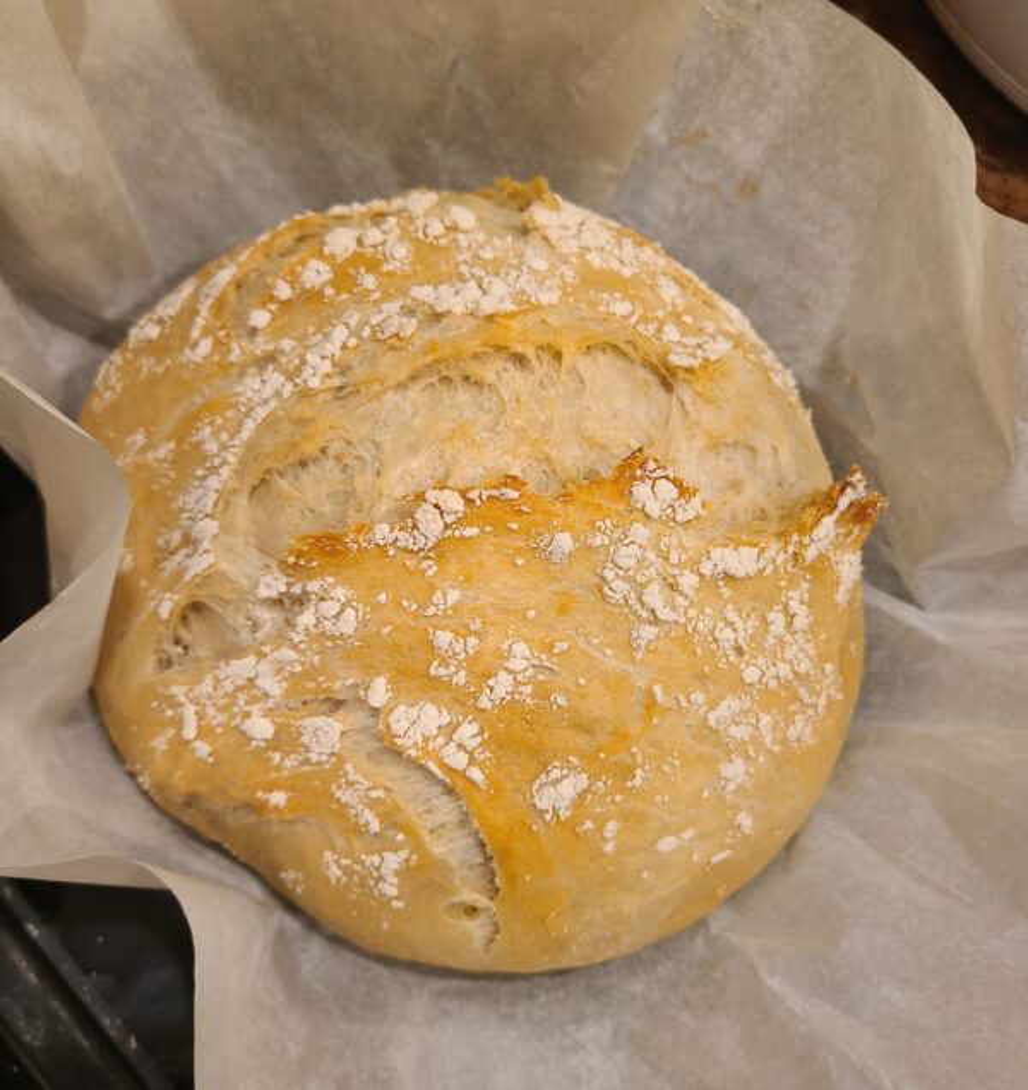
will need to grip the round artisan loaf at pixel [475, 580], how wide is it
About 210 millimetres across.
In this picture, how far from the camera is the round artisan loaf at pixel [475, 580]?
The camera is 473 millimetres from the round artisan loaf at pixel [475, 580].
